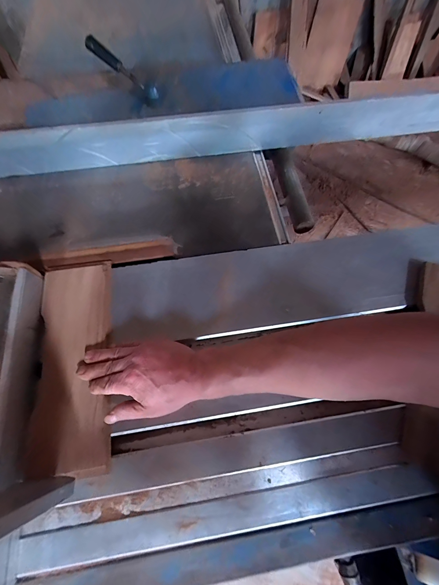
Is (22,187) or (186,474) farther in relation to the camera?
(22,187)

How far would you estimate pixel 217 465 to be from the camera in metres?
0.319

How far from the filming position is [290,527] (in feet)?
0.975

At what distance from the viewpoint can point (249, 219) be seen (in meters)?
0.465

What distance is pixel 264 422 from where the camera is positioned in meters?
0.353

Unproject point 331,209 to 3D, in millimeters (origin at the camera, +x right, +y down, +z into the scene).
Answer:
(690, -512, 1569)

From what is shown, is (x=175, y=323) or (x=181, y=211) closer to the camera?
(x=175, y=323)

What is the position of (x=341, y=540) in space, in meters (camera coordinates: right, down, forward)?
(0.139, 0.283, 0.292)

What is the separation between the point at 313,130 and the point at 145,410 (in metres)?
0.579

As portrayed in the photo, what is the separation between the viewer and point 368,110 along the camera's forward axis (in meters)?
0.472

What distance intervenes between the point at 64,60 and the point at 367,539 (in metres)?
1.029

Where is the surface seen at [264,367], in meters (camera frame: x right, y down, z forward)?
(0.046, 0.078, 0.266)

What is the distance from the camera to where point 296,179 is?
529mm

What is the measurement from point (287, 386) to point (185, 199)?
372mm

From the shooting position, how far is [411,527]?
29.4 centimetres

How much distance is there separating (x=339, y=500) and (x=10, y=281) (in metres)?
0.505

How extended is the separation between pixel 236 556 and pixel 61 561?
19.5cm

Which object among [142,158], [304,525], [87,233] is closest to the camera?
[304,525]

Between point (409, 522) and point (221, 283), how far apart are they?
1.224 feet

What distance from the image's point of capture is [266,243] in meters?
0.444

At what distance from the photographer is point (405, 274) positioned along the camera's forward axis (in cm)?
42.5

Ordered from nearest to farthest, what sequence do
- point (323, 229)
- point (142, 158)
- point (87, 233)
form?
point (87, 233)
point (142, 158)
point (323, 229)

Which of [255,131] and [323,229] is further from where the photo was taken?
[323,229]
